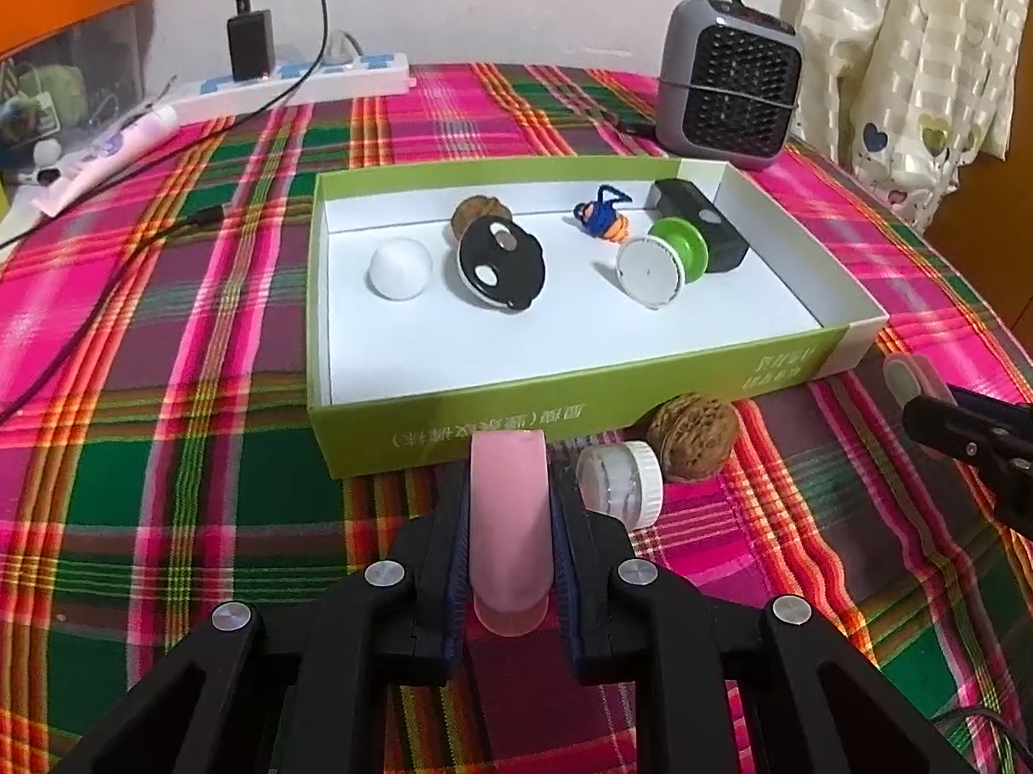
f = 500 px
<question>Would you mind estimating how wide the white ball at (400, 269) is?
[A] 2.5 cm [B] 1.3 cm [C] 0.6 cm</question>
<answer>[A]</answer>
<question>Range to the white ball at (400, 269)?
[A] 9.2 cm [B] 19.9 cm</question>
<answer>[B]</answer>
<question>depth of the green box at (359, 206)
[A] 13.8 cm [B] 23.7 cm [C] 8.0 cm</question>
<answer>[B]</answer>
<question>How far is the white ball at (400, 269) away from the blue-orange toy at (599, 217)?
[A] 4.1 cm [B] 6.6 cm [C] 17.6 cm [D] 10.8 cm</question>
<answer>[D]</answer>
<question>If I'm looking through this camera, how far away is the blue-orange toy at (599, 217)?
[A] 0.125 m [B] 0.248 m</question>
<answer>[B]</answer>
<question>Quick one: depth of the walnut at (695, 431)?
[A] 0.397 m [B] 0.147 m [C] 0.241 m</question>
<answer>[B]</answer>
